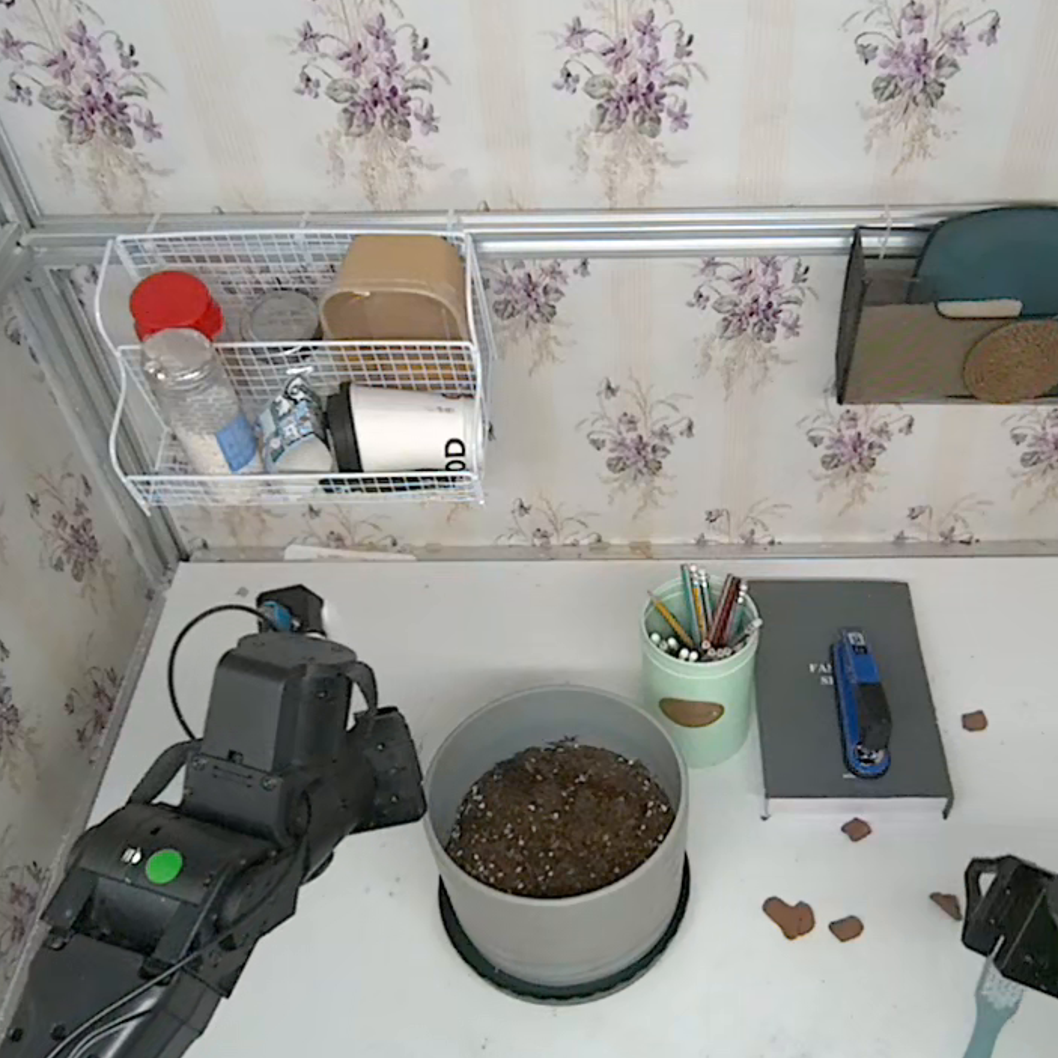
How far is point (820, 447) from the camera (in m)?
1.19
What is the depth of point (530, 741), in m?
0.94
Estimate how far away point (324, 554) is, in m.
1.25
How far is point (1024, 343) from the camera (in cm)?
97.5
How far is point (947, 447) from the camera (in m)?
1.19
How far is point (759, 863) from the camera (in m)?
0.99
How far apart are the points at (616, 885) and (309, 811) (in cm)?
28.6
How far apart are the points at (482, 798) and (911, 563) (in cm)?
58.9
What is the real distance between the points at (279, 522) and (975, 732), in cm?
79.0
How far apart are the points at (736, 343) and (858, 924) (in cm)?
56.7
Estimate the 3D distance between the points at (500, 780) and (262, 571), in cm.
49.1
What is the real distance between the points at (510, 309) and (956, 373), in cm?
42.4
